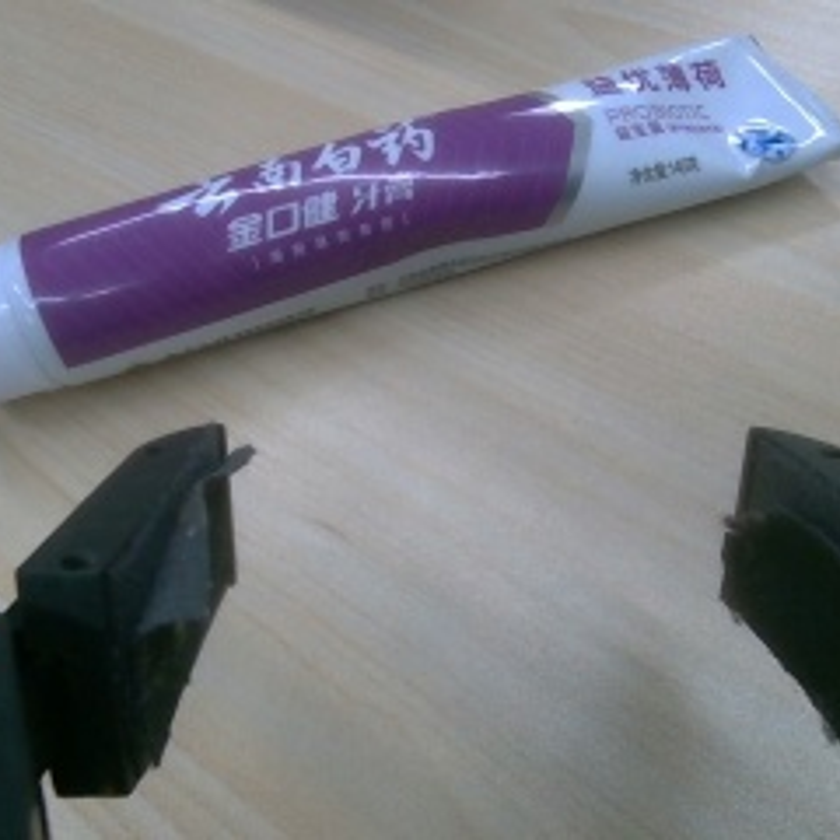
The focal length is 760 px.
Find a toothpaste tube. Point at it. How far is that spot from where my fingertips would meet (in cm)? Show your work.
Where the fingertips would meet: at (471, 464), depth: about 11.2 cm
Toothpaste tube: at (369, 215), depth: about 14.4 cm
Ahead = object depth - fingertip depth = 14.4 - 11.2 = 3.2 cm
Right of the fingertips: about -1.7 cm
Down from the fingertips: about -4.5 cm
Total distance = sqrt(ahead^2 + right^2 + down^2) = sqrt(3.2^2 + (-1.7)^2 + (-4.5)^2) = 5.8 cm
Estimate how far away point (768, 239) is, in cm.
16.9
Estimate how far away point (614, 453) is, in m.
0.145
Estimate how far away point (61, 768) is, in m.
0.067
